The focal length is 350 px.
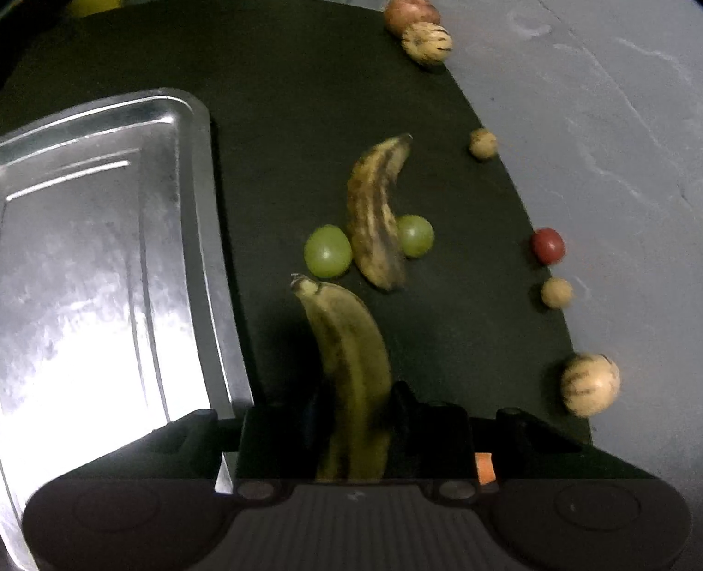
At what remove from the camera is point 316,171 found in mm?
231

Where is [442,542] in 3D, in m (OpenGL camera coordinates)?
(0.015, -0.041, -0.043)

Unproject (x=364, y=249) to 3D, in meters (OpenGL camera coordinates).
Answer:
(0.008, 0.020, -0.194)

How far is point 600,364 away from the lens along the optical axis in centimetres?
21.2

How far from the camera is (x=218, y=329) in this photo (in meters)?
0.171

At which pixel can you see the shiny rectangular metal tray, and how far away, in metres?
(99, 264), 0.160 metres

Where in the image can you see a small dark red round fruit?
(548, 245)

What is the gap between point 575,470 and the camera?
57mm

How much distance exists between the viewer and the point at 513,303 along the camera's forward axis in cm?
25.9

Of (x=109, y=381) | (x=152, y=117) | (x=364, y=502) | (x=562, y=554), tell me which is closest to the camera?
(x=562, y=554)

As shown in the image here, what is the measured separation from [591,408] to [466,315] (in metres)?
0.132

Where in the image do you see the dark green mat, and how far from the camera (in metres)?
(284, 125), 0.236 metres

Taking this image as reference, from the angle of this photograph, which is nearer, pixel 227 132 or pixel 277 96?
pixel 227 132

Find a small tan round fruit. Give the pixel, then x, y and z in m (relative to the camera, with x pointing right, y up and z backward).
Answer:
[556,293], at (0.170, -0.004, -0.248)

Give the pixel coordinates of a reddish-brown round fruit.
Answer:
(409, 10)

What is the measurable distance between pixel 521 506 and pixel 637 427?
271mm

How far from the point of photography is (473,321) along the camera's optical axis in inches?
9.34

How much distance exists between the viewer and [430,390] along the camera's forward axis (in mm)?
208

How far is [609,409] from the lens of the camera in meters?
0.226

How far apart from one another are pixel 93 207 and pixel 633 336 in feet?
1.314

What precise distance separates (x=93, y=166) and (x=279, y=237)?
0.144 metres

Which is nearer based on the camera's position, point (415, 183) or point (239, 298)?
point (239, 298)
